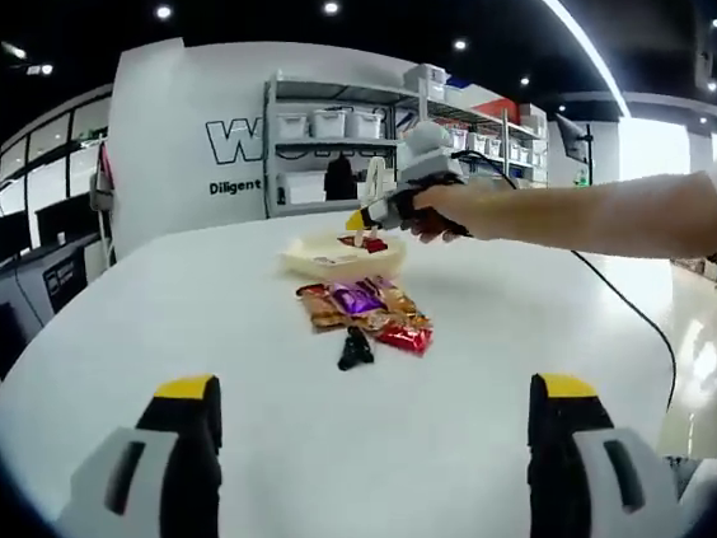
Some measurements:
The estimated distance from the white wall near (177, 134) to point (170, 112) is 24cm.
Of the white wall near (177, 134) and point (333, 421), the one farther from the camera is the white wall near (177, 134).
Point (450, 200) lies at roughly 29cm from the camera.
